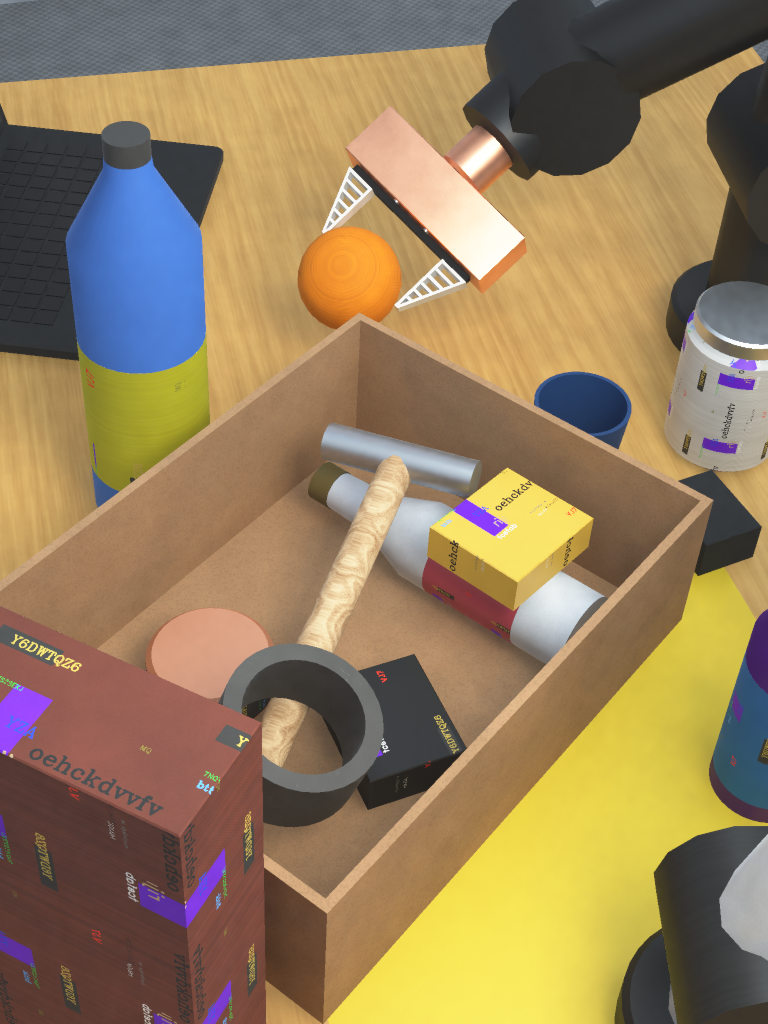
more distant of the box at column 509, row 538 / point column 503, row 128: Point column 503, row 128.
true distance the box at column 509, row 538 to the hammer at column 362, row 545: 98 mm.
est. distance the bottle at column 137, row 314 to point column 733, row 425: 463 mm.
